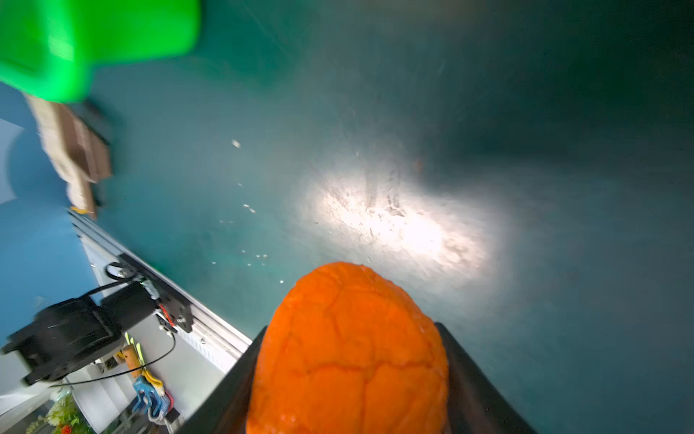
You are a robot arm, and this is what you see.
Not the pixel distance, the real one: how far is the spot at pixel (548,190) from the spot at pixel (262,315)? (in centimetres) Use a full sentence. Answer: distance from the spot at pixel (548,190) to the spot at pixel (262,315) is roughly 31.1cm
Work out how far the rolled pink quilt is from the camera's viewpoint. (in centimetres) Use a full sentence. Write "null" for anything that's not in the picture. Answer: null
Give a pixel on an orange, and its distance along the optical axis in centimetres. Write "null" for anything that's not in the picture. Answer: (348,349), 6.4cm
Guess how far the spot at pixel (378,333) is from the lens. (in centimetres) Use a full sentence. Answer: The spot at pixel (378,333) lies at roughly 6.8cm from the camera.
